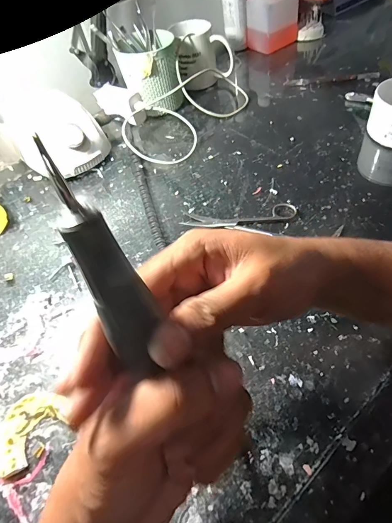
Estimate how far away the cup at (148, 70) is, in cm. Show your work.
Opposite edges: (156, 30), (183, 100)
True size ~ 12.8 cm
Size in the image = sqrt((183 - 156)**2 + (100 - 30)**2) = 75 px
Focal length ~ 330 px
Distance = focal length * true size / size in the image = 330 * 12.8 / 75 = 56.3 cm
